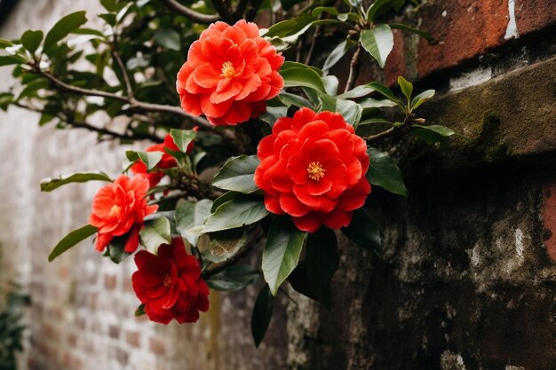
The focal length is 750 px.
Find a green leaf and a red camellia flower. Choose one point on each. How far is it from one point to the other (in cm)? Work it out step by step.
Green leaf: pixel (281, 251), depth ≈ 60.5 cm
Red camellia flower: pixel (313, 169), depth ≈ 58.4 cm
Offset across the image ≈ 7.0 cm
Depth offset = 60.5 - 58.4 = 2.1 cm
Distance = √(offset across the image² + depth offset²) = √(7.0² + 2.1²) = 7.3 cm
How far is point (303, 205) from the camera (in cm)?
58.6
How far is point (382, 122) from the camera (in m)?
0.727
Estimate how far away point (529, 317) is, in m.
0.620
